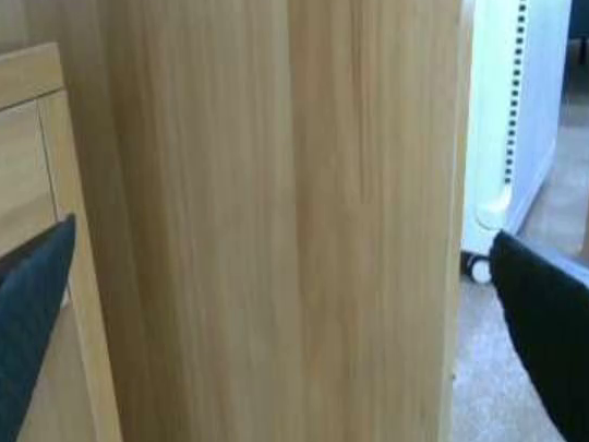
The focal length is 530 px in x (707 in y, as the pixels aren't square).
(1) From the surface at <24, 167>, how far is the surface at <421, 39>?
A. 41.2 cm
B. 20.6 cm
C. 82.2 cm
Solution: B
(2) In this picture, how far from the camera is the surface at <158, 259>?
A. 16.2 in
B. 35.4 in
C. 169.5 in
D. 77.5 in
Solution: A
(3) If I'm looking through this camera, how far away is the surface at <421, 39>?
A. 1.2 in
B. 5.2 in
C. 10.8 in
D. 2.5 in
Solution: C
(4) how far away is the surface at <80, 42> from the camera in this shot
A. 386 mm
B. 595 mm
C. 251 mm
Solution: A
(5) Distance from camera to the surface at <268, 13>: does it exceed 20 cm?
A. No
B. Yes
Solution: B
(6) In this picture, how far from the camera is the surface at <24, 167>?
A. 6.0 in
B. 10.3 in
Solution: B
